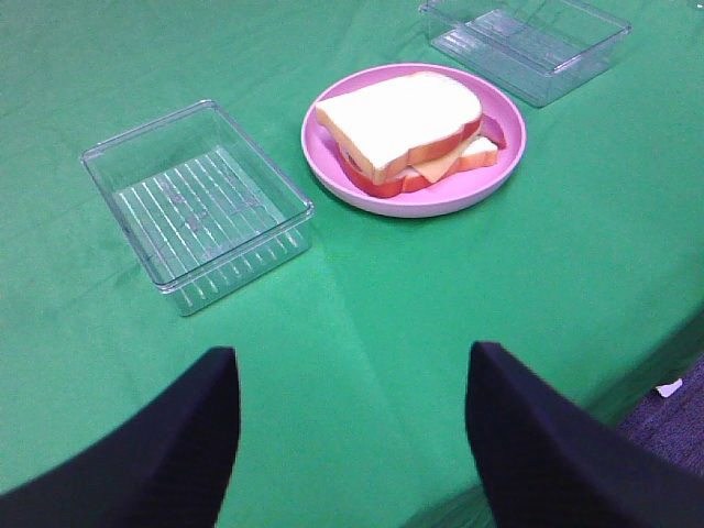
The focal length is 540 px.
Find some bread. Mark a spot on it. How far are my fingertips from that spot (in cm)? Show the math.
Where the fingertips would meet: at (349, 382), depth ≈ 12.1 cm
Bread: at (402, 121), depth ≈ 49.0 cm
Forward = object depth − fingertip depth = 49.0 − 12.1 = 36.9 cm
Right of the fingertips ≈ 4.7 cm
Down from the fingertips ≈ -13.9 cm
Total distance = √(forward² + right² + down²) = √(36.9² + 4.7² + (-13.9)²) = 39.7 cm
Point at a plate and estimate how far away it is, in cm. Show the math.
Location: (463, 189)
Edge pixels: (301, 140), (525, 140)
Apparent size = 525 − 301 = 224 px
Actual size ≈ 20.8 cm
Depth = focal length × actual size / apparent size = 540 × 20.8 / 224 = 50.1 cm
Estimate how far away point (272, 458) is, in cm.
35.3
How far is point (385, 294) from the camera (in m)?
0.43
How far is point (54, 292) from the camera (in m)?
0.45
